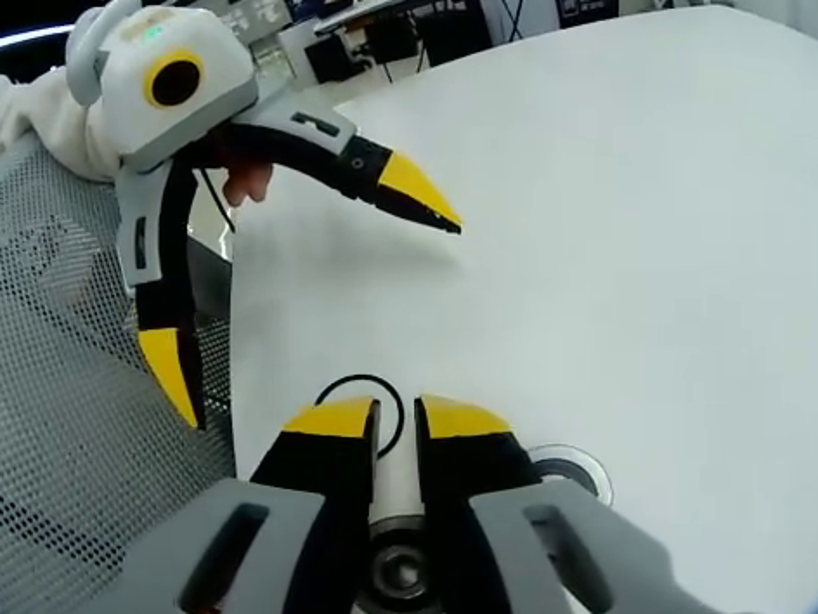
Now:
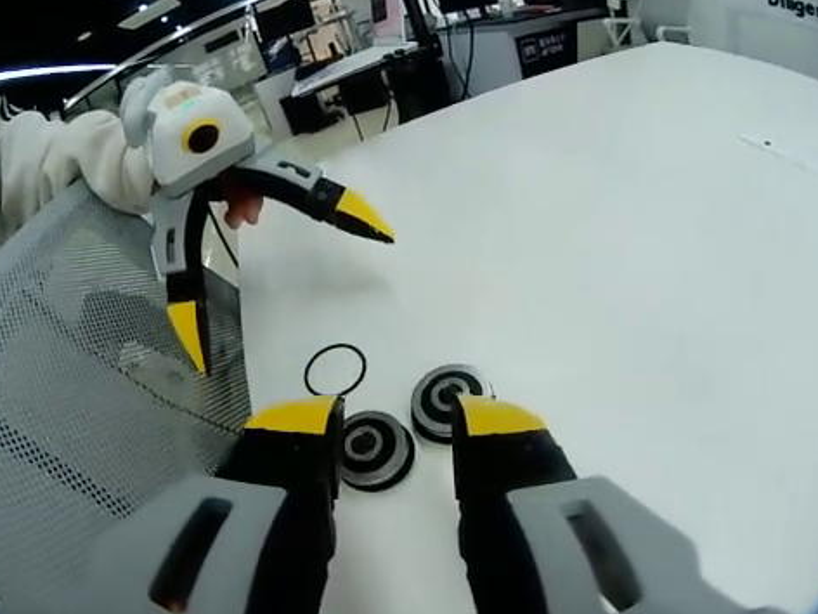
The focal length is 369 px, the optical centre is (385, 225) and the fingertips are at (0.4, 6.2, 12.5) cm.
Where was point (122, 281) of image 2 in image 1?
[86, 271]
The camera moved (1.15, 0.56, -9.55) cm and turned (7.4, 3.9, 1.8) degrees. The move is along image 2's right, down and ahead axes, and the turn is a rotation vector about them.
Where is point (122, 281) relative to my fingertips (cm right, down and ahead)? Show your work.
In image 1: (86, 271)
Lens distortion: too large to triangulate
Depth ~ 23.7 cm
Right of the camera ~ -21.0 cm
Down from the camera ~ 4.5 cm
From the fingertips = (right, down, depth) - fingertips = (-21.0, 4.5, 23.7) - (0.4, 6.2, 12.5) = (-21.4, -1.7, 11.2) cm
Would closing now pinch that exact spot? no
